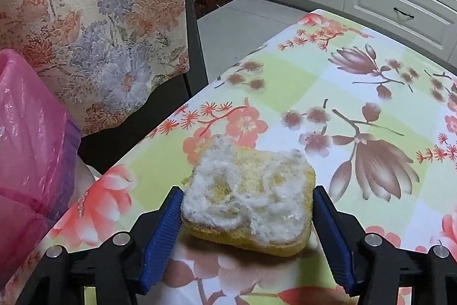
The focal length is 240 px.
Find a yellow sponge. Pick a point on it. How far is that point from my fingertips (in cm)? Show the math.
Where the fingertips would meet: pixel (249, 198), depth ≈ 12.9 cm
Yellow sponge: pixel (250, 203), depth ≈ 10.9 cm
Ahead = object depth − fingertip depth = 10.9 − 12.9 = -2.0 cm
Right of the fingertips ≈ 0.0 cm
Down from the fingertips ≈ -0.4 cm
Distance = √(ahead² + right² + down²) = √((-2.0)² + 0.0² + (-0.4)²) = 2.0 cm
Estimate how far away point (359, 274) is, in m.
0.063
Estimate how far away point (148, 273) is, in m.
0.067
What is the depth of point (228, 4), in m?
1.627
